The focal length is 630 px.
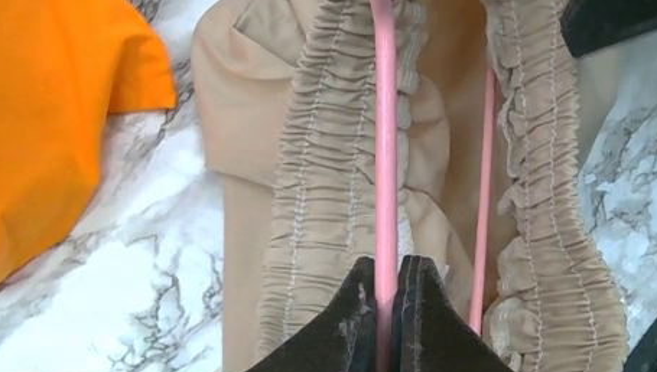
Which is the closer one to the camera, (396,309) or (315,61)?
(396,309)

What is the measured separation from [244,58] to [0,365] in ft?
0.699

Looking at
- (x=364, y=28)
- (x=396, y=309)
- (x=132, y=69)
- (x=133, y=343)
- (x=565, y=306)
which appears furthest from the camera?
(x=132, y=69)

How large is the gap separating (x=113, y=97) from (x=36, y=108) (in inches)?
1.75

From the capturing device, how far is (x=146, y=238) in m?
0.381

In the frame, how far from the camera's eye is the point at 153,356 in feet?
1.182

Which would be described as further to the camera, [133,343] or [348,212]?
[133,343]

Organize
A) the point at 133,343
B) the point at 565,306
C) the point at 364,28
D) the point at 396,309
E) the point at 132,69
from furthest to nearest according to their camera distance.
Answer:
the point at 132,69 > the point at 133,343 > the point at 364,28 > the point at 565,306 > the point at 396,309

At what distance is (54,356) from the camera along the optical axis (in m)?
0.364

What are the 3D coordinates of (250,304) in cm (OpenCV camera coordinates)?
(-4.1, 6.6, 35.4)

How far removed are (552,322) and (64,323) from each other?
0.284m

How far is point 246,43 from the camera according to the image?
37.1 cm

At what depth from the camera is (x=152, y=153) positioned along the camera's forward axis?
39.8cm

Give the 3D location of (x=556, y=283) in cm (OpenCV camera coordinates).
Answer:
(7.1, 3.0, 18.5)

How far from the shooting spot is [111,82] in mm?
373

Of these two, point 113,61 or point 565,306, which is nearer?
point 565,306

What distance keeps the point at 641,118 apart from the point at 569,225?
247mm

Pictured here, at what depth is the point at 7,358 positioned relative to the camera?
366 millimetres

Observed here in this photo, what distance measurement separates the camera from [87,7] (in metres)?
0.372

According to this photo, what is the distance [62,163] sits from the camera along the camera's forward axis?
365 mm

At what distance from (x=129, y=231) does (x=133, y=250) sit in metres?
0.012

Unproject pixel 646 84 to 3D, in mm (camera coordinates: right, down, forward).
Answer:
(212, -68, 390)

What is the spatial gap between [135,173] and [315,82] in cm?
21.3
